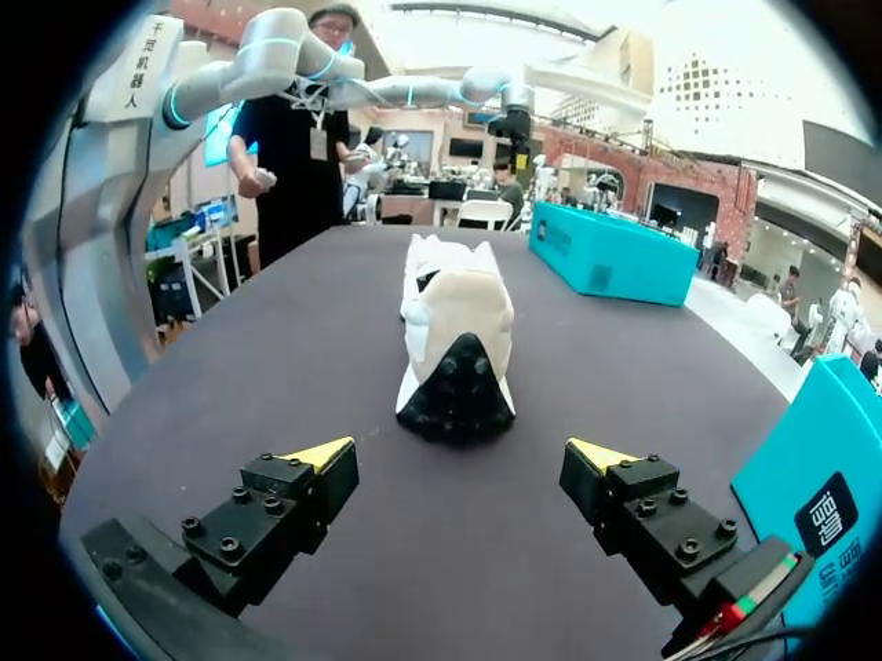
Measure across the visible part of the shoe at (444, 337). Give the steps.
Actual span ≈ 7.2 cm
Edges: (406, 336), (510, 341)
Span in the image = √((510 − 406)² + (341 − 336)²) = 104 px
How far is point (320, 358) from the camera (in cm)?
27.6
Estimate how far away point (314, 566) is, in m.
0.11
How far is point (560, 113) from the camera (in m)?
4.47
